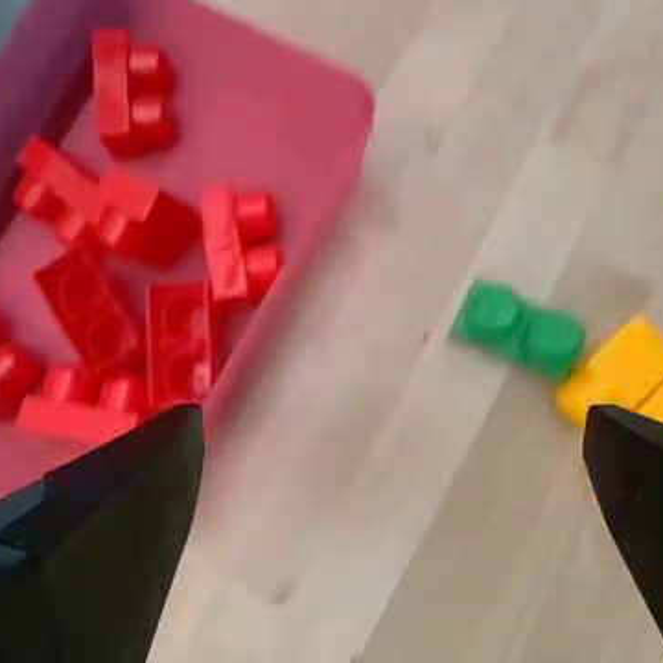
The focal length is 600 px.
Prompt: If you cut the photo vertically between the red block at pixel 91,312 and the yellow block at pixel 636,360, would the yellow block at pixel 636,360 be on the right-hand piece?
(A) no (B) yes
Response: B

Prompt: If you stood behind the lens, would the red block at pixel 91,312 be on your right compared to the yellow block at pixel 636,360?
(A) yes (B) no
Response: B

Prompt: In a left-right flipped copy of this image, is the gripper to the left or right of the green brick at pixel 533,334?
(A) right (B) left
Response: A

